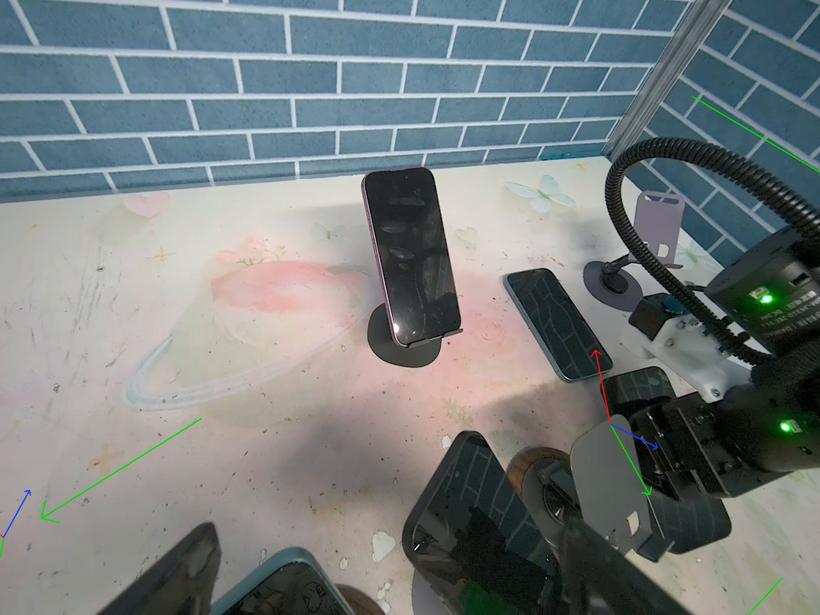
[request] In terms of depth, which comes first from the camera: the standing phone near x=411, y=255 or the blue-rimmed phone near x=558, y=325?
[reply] the standing phone
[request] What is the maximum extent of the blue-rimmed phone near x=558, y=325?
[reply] 0.146 m
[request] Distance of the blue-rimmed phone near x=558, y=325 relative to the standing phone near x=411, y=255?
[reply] 0.217 m
